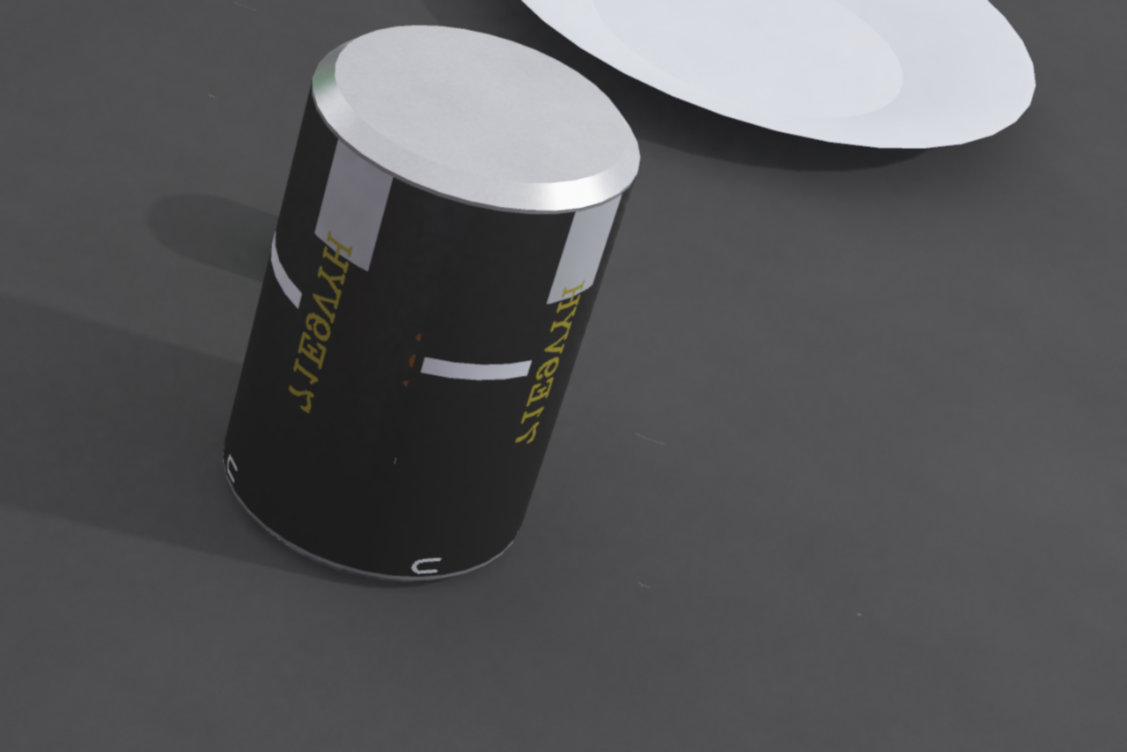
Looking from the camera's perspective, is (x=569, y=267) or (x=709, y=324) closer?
(x=569, y=267)

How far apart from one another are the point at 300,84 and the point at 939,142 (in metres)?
0.204

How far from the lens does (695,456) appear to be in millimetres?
671

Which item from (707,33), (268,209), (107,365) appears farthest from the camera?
(707,33)

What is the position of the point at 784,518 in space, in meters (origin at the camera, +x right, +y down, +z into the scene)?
(0.057, 0.036, 0.659)

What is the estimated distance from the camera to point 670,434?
2.219 ft

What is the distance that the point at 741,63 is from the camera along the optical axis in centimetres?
86.3

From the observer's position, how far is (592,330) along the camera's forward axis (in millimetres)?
708

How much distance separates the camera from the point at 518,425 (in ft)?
1.892

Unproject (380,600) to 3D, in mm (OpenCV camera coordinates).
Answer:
(-42, 52, 588)

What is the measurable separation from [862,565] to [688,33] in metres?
0.277

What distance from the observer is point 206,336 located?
0.656 m

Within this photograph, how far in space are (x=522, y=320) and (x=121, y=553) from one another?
10.7 centimetres

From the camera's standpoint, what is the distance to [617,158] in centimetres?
55.7

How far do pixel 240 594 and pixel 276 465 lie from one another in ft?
0.100

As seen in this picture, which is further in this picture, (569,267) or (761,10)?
(761,10)

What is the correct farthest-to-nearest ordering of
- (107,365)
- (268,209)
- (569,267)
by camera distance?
(268,209)
(107,365)
(569,267)

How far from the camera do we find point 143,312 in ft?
2.157

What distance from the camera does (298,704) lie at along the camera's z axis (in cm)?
55.3

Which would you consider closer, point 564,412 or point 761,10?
point 564,412

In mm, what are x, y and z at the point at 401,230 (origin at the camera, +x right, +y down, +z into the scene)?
(-34, -31, 540)

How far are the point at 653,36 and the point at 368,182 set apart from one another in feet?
1.113

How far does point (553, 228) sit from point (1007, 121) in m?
0.342
